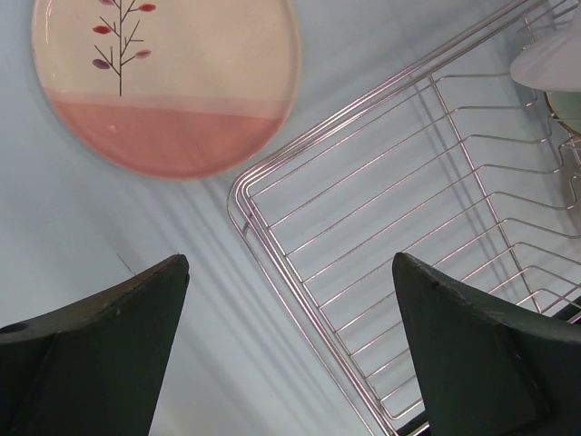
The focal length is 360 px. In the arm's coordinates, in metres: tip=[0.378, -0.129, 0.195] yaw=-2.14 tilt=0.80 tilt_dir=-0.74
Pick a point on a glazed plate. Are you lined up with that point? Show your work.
Glazed plate: at (176, 88)
Where the gripper would land if lowered vertically: (259, 221)
Gap right in the picture ~ -0.068 m
Gap up in the picture ~ 0.114 m
Picture right, in the arm's axes = (cos(yaw), sin(yaw)) = (cos(-2.14), sin(-2.14)) = (-0.539, -0.842)
Picture up, in the arm's axes = (-sin(yaw), cos(yaw)) = (0.842, -0.539)
Move = gap right * picture right + gap up * picture up = -0.068 * (-0.539, -0.842) + 0.114 * (0.842, -0.539) = (0.133, -0.004) m
Target = tip + move = (0.378, -0.129) + (0.133, -0.004) = (0.511, -0.133) m
Distance to move = sqrt(0.133**2 + (-0.004)**2) = 0.133 m
Lined up (within 0.02 m)? 0.133 >= 0.02, so no
